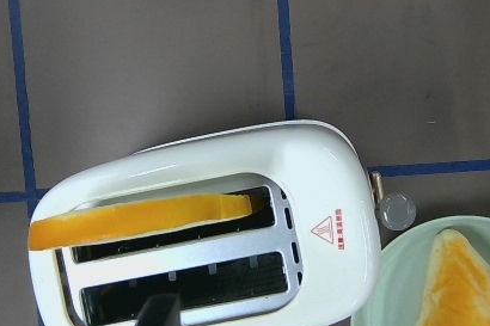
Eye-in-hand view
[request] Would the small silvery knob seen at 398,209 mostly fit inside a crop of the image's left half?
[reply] no
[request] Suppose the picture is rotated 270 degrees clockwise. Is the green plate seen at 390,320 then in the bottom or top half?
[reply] top
